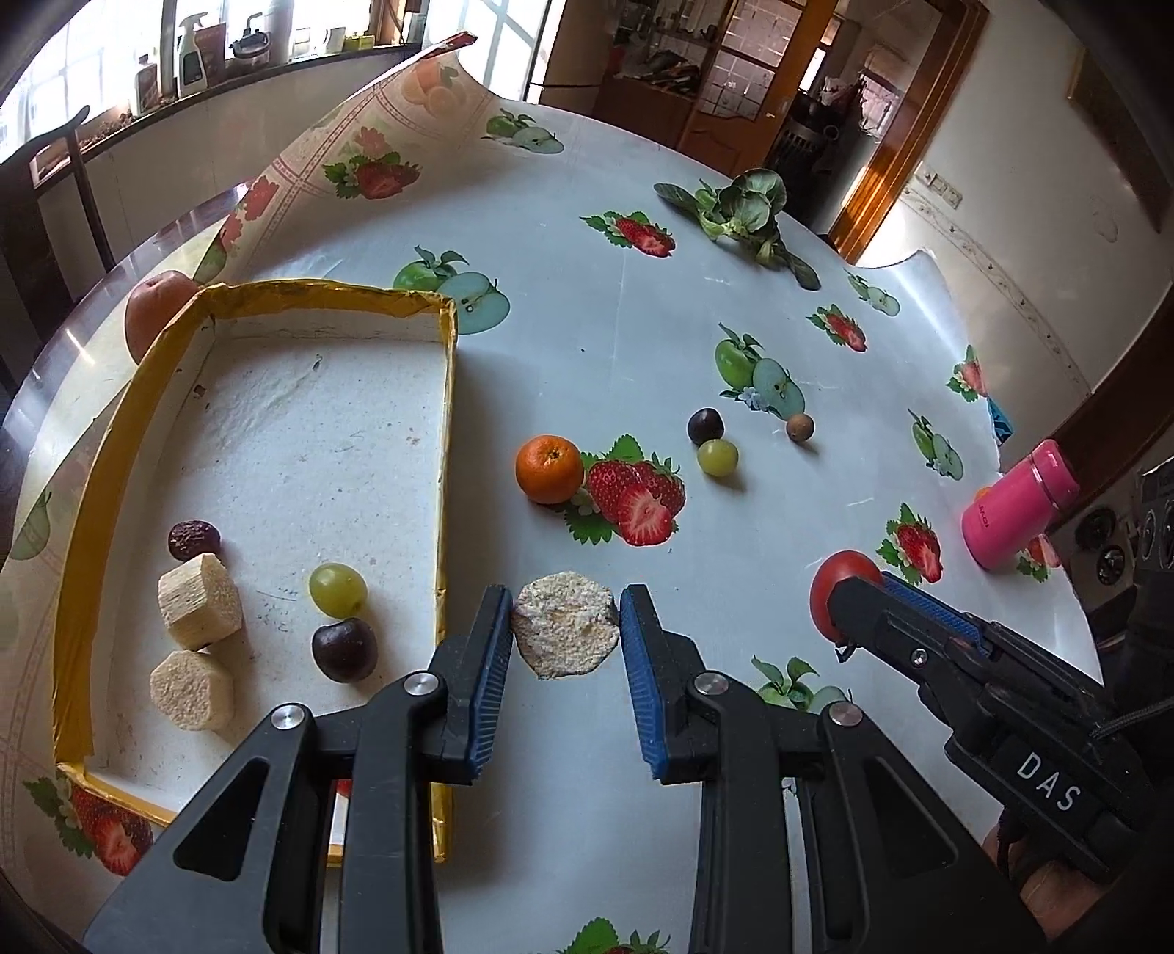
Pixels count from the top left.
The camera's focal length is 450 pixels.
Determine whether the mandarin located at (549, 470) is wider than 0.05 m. no
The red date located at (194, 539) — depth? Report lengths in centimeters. 16.1 cm
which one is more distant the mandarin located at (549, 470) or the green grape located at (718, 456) the green grape
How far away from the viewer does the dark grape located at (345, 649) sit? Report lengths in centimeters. 15.5 cm
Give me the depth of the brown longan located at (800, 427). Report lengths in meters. 0.306 m
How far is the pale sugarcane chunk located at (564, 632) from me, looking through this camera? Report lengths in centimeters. 11.8 cm
